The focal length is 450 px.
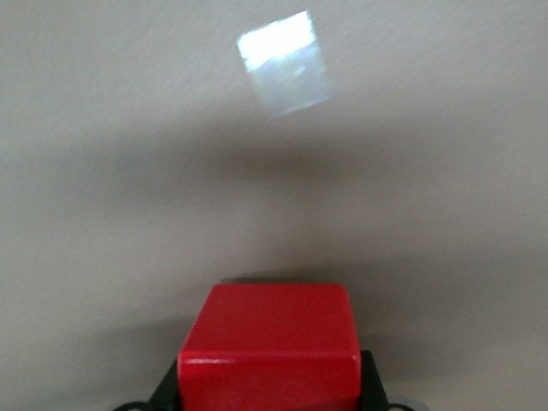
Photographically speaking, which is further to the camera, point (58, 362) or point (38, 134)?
point (58, 362)

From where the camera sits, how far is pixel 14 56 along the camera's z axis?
15.4 centimetres

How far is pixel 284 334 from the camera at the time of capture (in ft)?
0.42

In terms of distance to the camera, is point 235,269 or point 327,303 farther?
point 235,269

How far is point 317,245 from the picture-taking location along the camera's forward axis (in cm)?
16.8

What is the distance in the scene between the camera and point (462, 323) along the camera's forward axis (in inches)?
6.83

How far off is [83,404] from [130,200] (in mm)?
88

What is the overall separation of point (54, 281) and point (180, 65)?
9.3 cm

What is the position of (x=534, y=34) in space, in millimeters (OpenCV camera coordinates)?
(89, -58, 147)

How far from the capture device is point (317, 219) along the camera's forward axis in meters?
0.17

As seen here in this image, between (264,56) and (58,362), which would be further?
(58,362)

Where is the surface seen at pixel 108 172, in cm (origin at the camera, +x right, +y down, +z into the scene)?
(-5.8, -1.2, 16.3)

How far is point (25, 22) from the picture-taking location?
0.497 ft

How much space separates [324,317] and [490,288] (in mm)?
76

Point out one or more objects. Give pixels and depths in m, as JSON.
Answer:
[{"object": "red block", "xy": [265, 378], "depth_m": 0.120}]

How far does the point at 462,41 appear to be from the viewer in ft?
0.49

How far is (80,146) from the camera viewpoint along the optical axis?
0.527 feet
